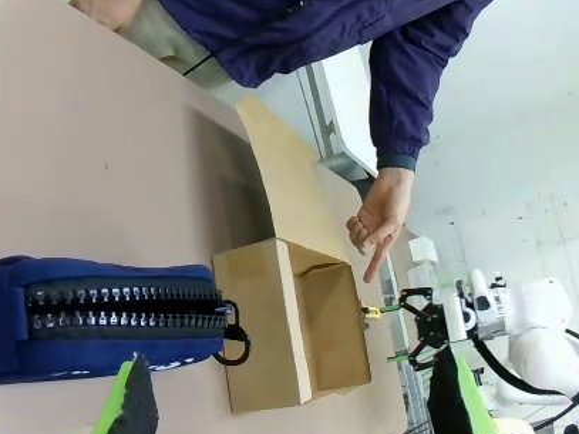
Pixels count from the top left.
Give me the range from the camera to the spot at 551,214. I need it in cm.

313.9 cm or so.

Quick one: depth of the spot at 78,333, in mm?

The spot at 78,333 sits about 284 mm away.

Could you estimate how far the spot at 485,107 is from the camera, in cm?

That's 315.6 cm.

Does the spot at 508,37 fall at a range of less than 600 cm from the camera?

Yes

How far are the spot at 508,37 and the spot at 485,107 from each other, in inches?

About 24.8 in apart.

